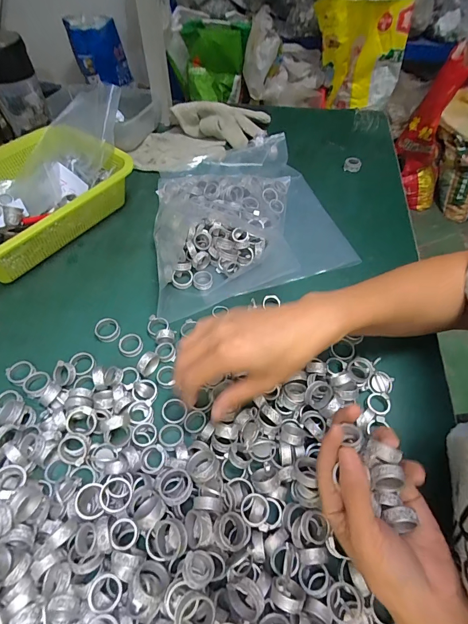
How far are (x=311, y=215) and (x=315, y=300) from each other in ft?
1.01

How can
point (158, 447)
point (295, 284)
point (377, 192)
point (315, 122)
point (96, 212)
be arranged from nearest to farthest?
1. point (158, 447)
2. point (295, 284)
3. point (96, 212)
4. point (377, 192)
5. point (315, 122)

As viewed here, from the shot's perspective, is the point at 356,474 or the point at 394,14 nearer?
the point at 356,474

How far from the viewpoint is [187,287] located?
0.47 metres

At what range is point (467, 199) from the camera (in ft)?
5.29

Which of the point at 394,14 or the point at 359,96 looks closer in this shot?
the point at 394,14

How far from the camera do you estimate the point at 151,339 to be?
42.0 centimetres

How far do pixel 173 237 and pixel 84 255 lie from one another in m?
0.13

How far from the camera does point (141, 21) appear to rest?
59.6cm

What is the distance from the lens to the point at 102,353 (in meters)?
0.41

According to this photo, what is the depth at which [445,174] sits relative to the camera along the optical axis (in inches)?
63.86

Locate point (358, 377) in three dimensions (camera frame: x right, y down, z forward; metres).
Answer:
(0.137, 0.072, 0.389)

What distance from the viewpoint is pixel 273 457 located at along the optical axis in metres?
0.33

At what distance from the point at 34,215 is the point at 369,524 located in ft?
1.78

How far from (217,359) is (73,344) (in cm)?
24.5

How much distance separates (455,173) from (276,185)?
142.6 centimetres

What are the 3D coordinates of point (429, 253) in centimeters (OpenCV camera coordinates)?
(86.7, -26.1, 157.1)

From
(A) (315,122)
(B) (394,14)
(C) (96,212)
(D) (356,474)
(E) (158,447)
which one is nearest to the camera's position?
(D) (356,474)

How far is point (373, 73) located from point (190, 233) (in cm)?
131.9

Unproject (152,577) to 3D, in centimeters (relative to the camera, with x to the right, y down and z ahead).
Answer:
(-6.3, 20.4, 27.2)

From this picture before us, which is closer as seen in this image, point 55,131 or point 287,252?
point 287,252

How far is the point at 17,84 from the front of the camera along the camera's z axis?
52.8 cm

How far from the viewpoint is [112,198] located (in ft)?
1.73
